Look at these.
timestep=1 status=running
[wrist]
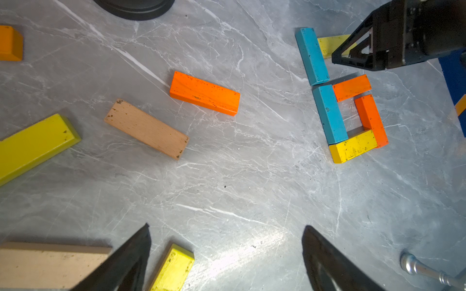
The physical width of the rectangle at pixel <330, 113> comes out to 34 mm.
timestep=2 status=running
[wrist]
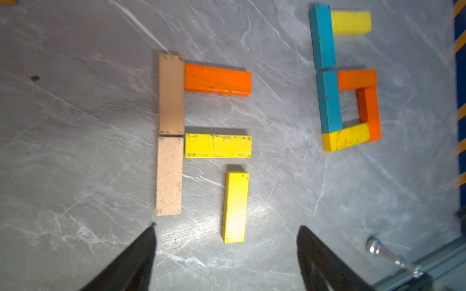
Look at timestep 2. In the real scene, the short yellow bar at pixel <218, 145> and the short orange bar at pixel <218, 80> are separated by 79 mm, point to point.
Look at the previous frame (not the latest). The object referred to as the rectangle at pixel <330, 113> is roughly 90 mm long.
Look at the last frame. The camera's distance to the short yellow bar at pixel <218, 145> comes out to 211 mm.
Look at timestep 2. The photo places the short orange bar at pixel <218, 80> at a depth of 209 mm.
